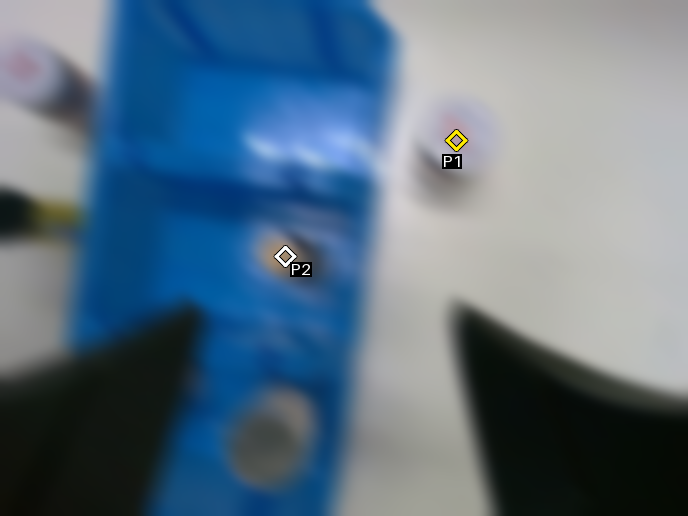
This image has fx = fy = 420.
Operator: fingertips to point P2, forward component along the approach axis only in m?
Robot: ~0.107 m.
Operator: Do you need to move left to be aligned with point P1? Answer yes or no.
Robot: No.
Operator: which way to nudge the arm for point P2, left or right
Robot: Left.
